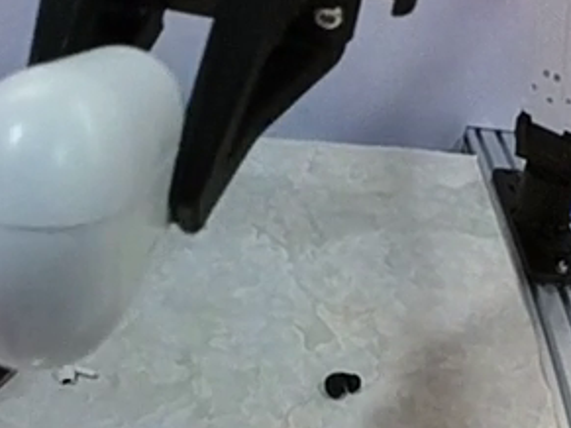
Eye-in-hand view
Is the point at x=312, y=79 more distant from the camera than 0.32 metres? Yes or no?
no
